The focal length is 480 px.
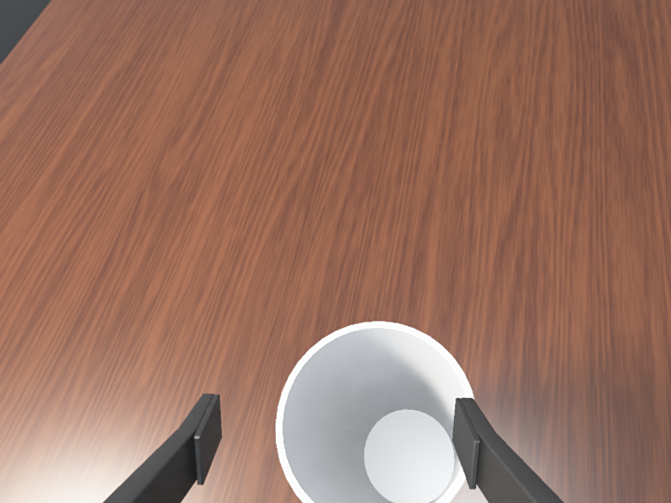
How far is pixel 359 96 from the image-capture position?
47.2cm

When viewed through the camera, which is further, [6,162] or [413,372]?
[6,162]

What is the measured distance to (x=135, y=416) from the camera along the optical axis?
36.0 centimetres

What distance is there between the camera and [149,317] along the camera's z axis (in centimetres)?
40.4

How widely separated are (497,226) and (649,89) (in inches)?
6.79

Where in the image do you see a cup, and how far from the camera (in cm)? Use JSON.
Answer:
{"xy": [372, 418], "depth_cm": 29.9}

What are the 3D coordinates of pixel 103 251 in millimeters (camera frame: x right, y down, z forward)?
(-222, 0, 459)

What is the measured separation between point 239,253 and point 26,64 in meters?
0.542

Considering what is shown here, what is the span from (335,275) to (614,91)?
27.2 cm

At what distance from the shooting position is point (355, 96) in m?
0.474

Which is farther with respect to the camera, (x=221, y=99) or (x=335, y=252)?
(x=221, y=99)

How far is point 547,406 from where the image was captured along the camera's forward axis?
0.946ft

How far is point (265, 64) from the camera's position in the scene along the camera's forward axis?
1.776ft

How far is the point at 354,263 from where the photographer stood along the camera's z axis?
1.234ft

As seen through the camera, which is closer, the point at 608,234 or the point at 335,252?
the point at 608,234

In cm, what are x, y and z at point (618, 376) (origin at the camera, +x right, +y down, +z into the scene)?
(16.8, 7.5, 28.6)

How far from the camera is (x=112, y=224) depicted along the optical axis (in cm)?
47.5

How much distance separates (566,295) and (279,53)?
403 millimetres
